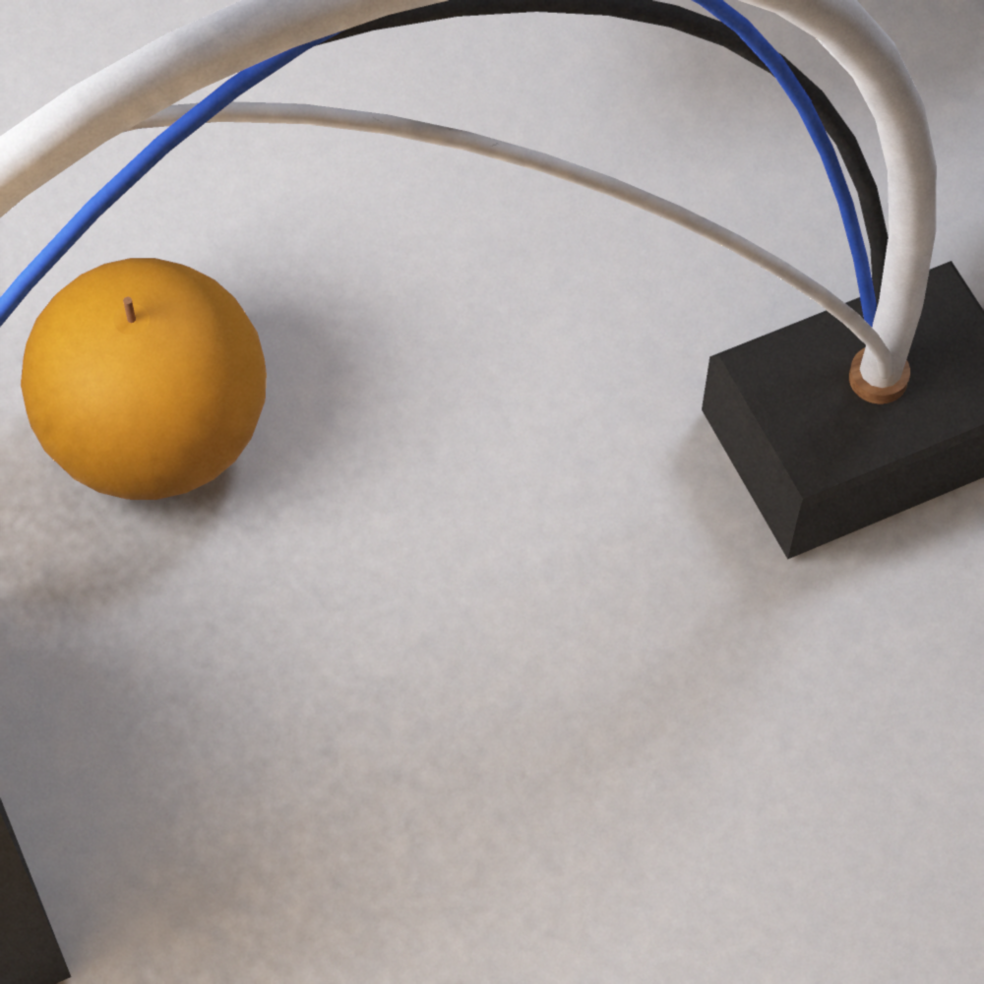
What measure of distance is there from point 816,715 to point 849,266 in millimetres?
161

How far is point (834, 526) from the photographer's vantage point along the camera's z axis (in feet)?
2.58

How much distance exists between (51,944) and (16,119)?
0.30 m

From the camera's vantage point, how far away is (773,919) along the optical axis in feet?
2.42

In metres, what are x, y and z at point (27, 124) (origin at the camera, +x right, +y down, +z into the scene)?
(-0.091, -0.072, 0.508)

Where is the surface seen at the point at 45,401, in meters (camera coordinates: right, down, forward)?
(-0.131, -0.026, 0.758)

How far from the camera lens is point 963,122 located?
34.38 inches

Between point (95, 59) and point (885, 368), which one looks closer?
point (885, 368)

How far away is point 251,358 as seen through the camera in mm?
770

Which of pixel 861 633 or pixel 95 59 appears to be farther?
pixel 95 59

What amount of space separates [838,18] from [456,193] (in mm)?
277

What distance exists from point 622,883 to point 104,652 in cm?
17.0

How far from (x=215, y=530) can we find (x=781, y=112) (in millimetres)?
243

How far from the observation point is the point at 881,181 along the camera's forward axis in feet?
2.83

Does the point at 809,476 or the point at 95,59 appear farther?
the point at 95,59

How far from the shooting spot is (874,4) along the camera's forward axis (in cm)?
89.7

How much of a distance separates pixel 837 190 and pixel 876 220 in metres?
0.05

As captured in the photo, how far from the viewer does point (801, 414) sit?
2.547ft

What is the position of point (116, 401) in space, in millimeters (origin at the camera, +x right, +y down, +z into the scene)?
(-108, -26, 748)

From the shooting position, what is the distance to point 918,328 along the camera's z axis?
791mm

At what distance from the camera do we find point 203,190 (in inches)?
33.76
